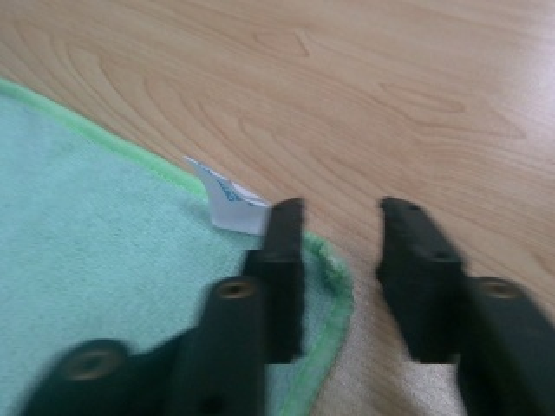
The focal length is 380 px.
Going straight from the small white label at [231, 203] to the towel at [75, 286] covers 5.5 cm.
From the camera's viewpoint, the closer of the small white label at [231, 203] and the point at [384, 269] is the point at [384, 269].
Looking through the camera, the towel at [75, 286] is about 12.4 cm away.
